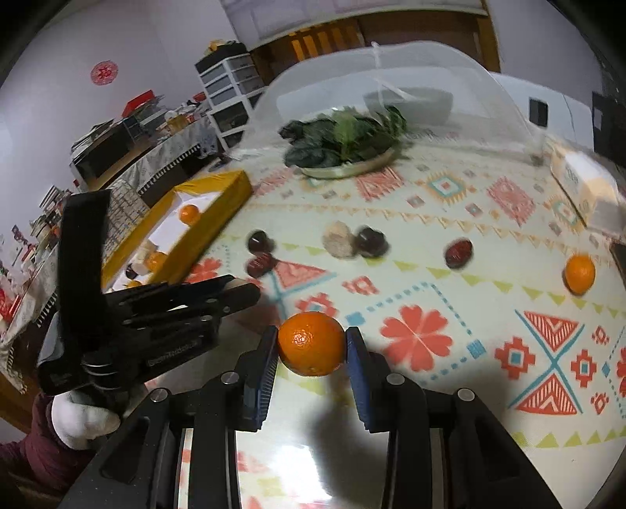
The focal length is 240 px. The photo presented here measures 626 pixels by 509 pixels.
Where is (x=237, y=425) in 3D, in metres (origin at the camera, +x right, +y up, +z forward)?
(-0.024, -0.052, 0.066)

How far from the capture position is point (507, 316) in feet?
0.451

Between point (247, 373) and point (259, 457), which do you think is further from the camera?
point (259, 457)

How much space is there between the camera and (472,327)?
5.70 inches

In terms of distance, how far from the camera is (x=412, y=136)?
356 millimetres

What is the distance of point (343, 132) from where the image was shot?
31.0 centimetres

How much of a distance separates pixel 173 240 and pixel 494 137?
0.578m

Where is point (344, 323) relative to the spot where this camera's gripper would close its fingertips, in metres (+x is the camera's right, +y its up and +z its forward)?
(0.027, -0.005, 0.055)

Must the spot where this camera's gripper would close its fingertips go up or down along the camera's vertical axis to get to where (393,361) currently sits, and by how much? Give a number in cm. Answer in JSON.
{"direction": "down", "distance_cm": 2.7}

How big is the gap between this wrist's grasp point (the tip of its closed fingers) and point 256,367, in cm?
4.9

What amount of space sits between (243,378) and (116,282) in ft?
1.482

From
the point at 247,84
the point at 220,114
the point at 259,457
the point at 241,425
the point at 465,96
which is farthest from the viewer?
the point at 220,114

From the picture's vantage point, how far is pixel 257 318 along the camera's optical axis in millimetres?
212

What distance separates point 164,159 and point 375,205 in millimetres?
1510

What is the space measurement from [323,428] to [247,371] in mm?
91

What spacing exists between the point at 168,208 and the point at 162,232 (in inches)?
3.16

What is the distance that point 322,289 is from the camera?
21.3 centimetres

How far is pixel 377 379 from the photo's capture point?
3.19 inches

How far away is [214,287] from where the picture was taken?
20.1cm

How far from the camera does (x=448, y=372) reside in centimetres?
13.2

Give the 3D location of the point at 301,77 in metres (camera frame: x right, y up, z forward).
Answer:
(-0.020, 0.469, 0.447)

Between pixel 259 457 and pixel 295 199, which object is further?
pixel 295 199

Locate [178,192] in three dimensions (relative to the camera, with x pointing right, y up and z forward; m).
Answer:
(-0.300, 0.179, 0.471)

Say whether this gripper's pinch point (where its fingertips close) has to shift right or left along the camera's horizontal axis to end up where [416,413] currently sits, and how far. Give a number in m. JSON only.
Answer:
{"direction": "right", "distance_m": 0.032}

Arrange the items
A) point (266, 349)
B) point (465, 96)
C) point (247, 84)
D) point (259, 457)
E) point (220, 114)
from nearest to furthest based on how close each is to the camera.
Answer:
1. point (266, 349)
2. point (259, 457)
3. point (465, 96)
4. point (247, 84)
5. point (220, 114)

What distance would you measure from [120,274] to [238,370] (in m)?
0.457

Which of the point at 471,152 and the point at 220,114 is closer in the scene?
the point at 471,152
